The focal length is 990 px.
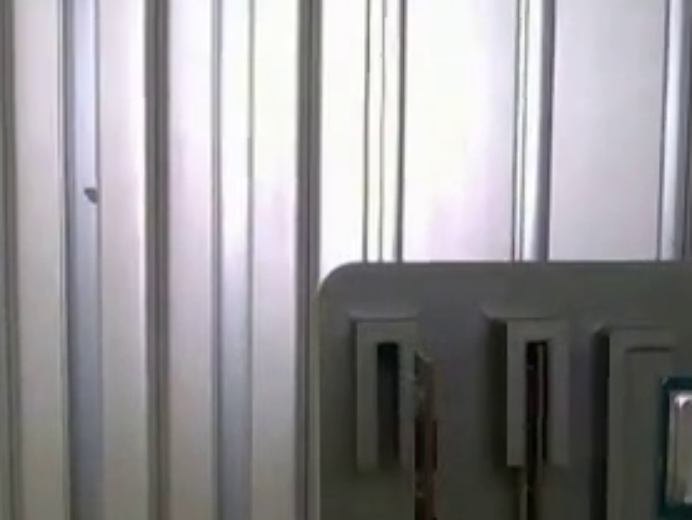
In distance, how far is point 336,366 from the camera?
251mm

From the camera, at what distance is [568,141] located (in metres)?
0.264

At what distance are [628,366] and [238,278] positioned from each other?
10.2 centimetres

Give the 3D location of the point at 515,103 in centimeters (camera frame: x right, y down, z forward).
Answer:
(4.4, -4.0, 26.5)

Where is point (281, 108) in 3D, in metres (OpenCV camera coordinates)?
(-0.017, -0.038, 0.263)

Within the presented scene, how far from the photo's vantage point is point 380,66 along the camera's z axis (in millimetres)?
264

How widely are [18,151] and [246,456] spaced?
0.099m

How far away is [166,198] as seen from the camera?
26.1cm

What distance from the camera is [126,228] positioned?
0.856ft

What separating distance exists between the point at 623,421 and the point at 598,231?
51mm

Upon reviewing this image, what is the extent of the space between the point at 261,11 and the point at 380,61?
0.109ft

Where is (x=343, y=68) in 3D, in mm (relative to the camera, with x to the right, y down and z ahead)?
(-1, -49, 264)

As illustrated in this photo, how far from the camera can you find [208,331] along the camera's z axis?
0.854 ft

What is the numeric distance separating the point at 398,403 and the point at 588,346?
0.172ft

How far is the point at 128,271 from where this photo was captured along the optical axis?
26.0 centimetres

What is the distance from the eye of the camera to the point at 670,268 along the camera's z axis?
25.4 centimetres

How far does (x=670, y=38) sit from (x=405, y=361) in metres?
0.113

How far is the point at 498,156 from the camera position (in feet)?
0.865
